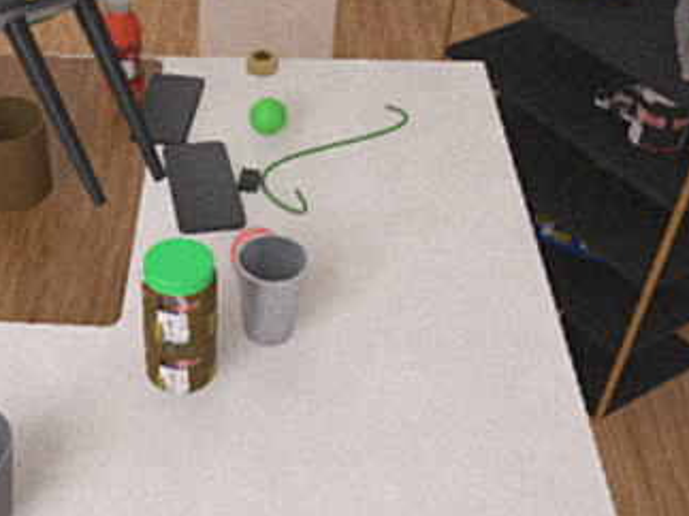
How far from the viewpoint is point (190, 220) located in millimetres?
1141

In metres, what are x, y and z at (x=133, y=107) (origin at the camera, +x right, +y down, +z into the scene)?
(-0.130, -0.092, 0.633)

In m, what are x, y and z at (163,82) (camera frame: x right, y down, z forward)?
(-0.234, -0.227, 1.334)

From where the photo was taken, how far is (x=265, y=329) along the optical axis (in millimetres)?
1006

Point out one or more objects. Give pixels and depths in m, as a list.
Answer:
- phone [203, 188]: 1.183 m
- jar [180, 314]: 0.894 m
- mug [7, 165]: 1.092 m

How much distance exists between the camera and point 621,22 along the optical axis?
183.8 centimetres

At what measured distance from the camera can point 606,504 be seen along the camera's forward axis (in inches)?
36.85

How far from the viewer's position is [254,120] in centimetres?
125.3

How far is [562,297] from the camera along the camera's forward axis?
2095mm

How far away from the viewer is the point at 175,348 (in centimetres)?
92.3

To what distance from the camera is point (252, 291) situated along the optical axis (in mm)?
969
